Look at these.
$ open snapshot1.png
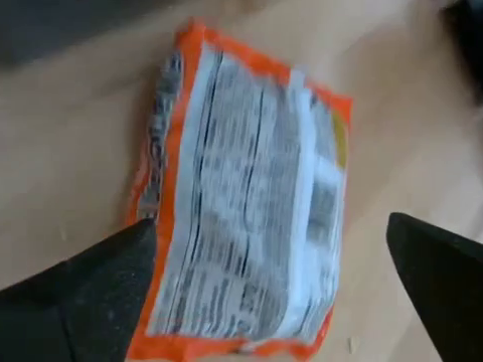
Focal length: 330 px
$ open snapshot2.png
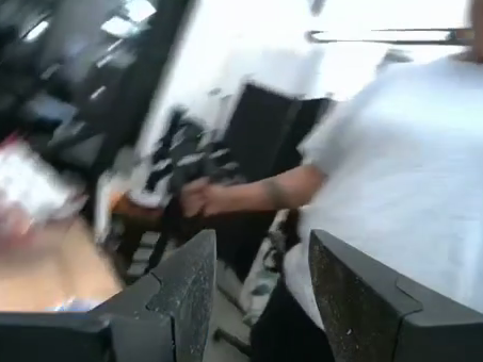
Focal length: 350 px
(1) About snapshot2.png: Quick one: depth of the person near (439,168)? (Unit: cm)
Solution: I'd say 43.8 cm.
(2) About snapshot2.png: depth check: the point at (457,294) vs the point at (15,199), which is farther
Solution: That would be the point at (15,199).
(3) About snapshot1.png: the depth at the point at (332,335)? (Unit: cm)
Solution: It's roughly 20.6 cm from the lens.
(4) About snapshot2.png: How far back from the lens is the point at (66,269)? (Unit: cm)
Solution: The point at (66,269) sits about 53.6 cm away.
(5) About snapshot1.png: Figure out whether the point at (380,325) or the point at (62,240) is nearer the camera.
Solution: It's the point at (62,240).
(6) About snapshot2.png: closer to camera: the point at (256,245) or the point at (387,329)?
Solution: Going with the point at (387,329).
